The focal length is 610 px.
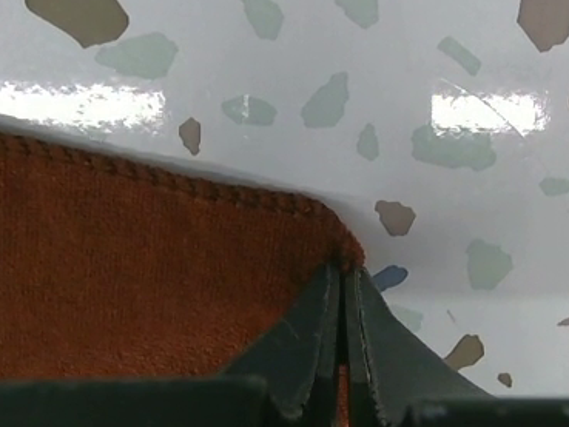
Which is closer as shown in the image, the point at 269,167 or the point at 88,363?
the point at 269,167

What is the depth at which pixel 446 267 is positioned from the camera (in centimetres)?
15.2

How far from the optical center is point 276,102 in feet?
0.442

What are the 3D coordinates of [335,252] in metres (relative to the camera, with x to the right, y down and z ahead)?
(0.013, 0.009, 0.149)

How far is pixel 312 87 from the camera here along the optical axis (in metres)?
0.132

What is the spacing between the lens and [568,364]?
16.4cm

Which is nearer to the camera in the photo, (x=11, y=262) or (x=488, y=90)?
(x=488, y=90)

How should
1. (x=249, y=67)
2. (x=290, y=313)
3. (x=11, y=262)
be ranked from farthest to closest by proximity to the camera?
(x=11, y=262) > (x=249, y=67) > (x=290, y=313)

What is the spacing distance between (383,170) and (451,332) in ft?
0.172

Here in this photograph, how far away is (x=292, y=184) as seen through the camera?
0.144m

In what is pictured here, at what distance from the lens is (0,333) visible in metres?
0.169

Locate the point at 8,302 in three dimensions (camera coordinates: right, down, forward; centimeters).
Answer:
(-7.1, 2.3, 16.4)

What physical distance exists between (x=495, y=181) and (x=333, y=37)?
5.1 cm

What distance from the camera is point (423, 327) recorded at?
162 mm

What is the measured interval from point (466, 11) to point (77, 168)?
94 millimetres

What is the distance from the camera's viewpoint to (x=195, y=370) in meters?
0.172

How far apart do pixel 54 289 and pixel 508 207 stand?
0.379ft

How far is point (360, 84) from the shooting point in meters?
0.131

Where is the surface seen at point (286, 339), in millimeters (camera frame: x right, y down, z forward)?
(0, 20, 98)

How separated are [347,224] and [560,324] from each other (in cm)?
6.6

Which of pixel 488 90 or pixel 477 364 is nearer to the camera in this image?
pixel 488 90

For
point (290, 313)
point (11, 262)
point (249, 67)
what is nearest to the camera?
point (290, 313)
